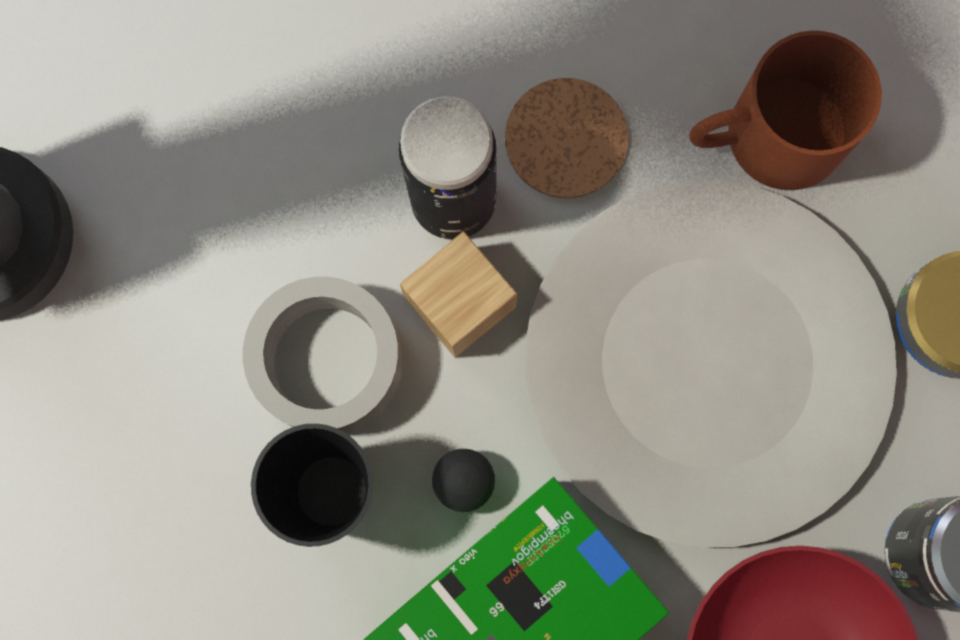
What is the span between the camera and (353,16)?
3.282 feet

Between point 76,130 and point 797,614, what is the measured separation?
2.000 ft

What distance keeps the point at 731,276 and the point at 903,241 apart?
12.6cm

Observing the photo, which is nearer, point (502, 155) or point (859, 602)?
point (859, 602)

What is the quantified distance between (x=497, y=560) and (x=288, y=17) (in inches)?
16.67

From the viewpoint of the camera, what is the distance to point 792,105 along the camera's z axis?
98.2 centimetres

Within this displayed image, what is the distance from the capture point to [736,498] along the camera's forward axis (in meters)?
0.930

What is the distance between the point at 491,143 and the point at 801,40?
0.233 metres

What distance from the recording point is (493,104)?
3.242 feet

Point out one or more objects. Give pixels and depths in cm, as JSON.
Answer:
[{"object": "plate", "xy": [710, 363], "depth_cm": 95.2}, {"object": "block", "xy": [459, 294], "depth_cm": 90.9}]

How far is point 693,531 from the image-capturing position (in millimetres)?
922

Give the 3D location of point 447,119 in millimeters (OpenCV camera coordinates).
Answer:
(-20, -122, 834)

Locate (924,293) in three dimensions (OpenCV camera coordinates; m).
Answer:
(0.301, -0.018, 0.927)

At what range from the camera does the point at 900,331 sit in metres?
0.948

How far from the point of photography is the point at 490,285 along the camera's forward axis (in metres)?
0.910

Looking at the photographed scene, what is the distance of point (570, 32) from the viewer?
0.997m
